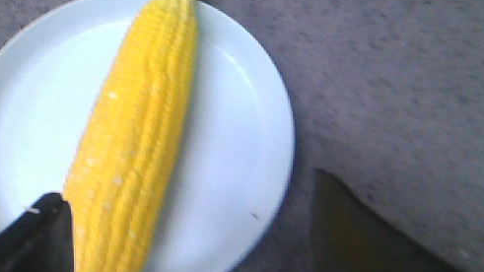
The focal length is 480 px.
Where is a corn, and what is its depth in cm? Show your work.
Pixel: (138, 134)
Opposite edges: (89, 121), (178, 147)
Size in pixels = √((178 - 89)² + (147 - 121)²) = 93 px
Physical size ≈ 4.7 cm
Distance from the camera = focal length × physical size / size in pixels = 480 × 4.7 / 93 = 24.3 cm
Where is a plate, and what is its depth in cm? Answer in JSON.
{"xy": [236, 123], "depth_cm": 27.8}
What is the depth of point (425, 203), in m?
0.264
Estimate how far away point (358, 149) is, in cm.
27.4
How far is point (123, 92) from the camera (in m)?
0.241
